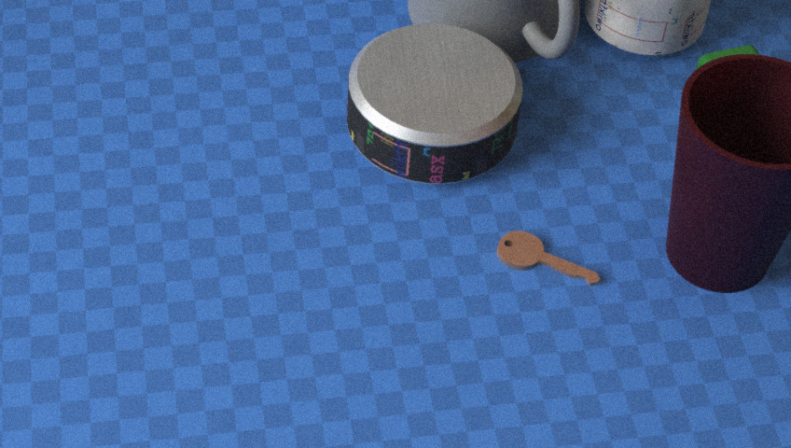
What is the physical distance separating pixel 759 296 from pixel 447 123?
166mm

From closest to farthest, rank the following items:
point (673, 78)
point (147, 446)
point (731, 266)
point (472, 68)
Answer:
point (147, 446)
point (731, 266)
point (472, 68)
point (673, 78)

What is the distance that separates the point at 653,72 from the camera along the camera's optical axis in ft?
2.74

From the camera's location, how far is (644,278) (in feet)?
2.43

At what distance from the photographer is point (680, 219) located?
718 millimetres

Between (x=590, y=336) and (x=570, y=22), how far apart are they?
0.517ft

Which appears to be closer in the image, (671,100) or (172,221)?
(172,221)

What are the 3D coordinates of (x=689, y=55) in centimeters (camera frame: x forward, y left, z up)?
(84.4, -15.6, 8.9)

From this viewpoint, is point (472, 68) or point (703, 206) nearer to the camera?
point (703, 206)

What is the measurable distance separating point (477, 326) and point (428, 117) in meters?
0.10

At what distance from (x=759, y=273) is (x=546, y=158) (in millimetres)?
122

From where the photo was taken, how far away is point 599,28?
2.751 feet

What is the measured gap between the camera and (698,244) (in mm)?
716

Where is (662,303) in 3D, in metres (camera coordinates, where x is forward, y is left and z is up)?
(0.732, -0.123, -0.037)

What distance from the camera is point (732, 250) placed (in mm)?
709

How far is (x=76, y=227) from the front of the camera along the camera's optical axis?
0.74m

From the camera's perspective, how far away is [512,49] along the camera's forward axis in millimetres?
825
